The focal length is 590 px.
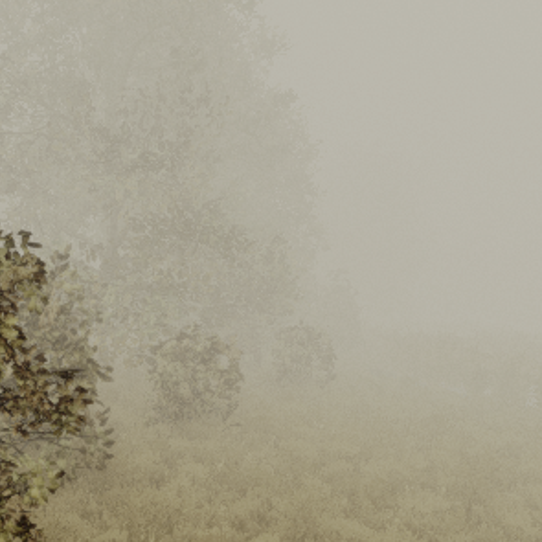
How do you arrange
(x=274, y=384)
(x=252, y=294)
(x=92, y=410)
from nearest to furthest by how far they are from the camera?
(x=92, y=410), (x=274, y=384), (x=252, y=294)

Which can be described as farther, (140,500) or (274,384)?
(274,384)

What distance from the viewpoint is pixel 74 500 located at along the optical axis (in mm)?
7345

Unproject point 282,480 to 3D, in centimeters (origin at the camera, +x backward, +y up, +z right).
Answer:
(-957, -354, 17)

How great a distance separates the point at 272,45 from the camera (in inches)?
963

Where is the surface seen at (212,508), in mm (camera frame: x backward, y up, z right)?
(-7832, -3352, -821)

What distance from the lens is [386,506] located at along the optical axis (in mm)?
9214

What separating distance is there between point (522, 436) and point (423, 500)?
6.00 m

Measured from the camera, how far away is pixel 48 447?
7853 mm

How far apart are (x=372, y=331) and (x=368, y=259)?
78.5 ft

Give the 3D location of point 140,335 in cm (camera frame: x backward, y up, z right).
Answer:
(-1451, -167, -333)

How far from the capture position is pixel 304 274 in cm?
3020

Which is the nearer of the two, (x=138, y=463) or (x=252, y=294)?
(x=138, y=463)

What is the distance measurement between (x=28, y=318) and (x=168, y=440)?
427cm

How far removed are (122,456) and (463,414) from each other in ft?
34.2

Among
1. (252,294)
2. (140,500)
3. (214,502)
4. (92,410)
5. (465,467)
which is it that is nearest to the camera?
(140,500)

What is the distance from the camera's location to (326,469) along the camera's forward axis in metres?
9.98

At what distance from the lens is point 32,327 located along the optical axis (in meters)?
8.43

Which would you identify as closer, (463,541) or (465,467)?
(463,541)

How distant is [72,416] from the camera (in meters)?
3.61
